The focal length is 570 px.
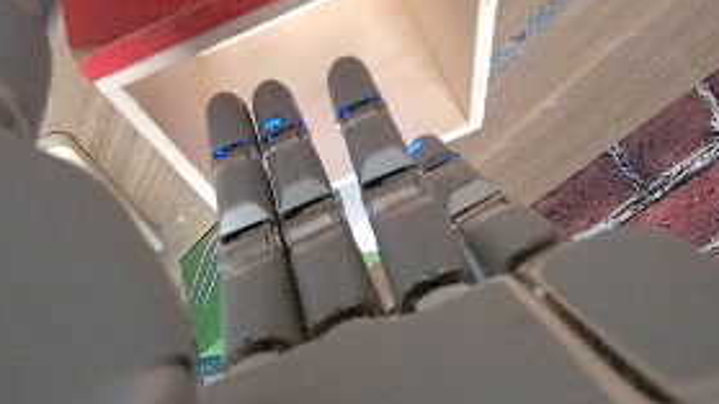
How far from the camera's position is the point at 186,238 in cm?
43.0

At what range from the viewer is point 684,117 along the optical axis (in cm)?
56.4

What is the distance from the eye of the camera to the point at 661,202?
58.3 cm

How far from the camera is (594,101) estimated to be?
499mm

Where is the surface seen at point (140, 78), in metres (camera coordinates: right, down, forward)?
(-0.064, -0.033, 0.158)

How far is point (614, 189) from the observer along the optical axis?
2.019ft

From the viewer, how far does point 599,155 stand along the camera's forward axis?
61.9 cm

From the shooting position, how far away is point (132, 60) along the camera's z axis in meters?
0.142

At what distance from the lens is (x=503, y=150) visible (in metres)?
0.516

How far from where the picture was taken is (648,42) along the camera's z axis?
1.467ft

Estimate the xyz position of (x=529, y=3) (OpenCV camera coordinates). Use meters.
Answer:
(0.099, -0.109, 0.350)

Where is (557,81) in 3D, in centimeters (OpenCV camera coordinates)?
(14.7, -8.5, 44.7)
